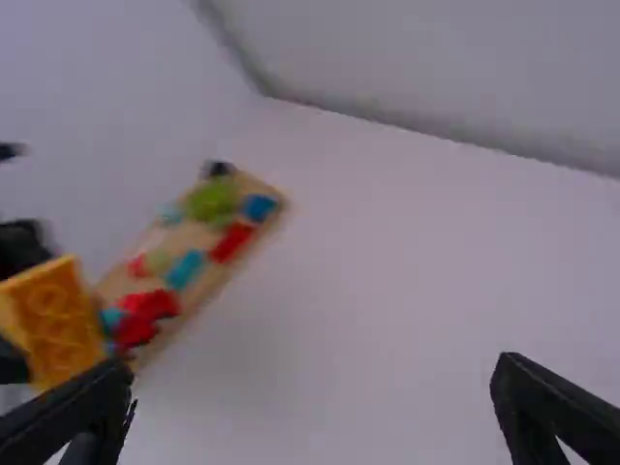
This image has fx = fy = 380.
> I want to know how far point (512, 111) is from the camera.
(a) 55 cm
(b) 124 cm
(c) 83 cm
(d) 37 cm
d
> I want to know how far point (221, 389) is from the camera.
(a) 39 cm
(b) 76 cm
a
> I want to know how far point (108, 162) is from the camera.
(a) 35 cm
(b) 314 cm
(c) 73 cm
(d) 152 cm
c
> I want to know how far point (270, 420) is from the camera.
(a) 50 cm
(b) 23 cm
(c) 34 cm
c
